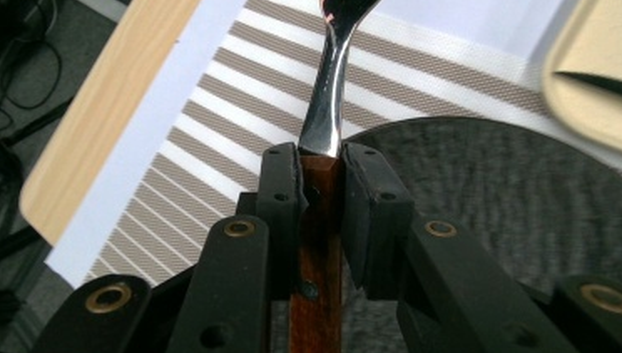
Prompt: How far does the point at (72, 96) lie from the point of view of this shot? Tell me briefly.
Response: Along the camera's viewing axis, the point at (72, 96) is 119.1 cm out.

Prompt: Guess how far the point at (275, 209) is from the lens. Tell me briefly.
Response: The camera is separated from the point at (275, 209) by 7.9 cm.

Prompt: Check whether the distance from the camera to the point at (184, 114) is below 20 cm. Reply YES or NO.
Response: NO

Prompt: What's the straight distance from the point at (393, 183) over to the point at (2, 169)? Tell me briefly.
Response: The distance separating the point at (393, 183) and the point at (2, 169) is roughly 145.3 cm.

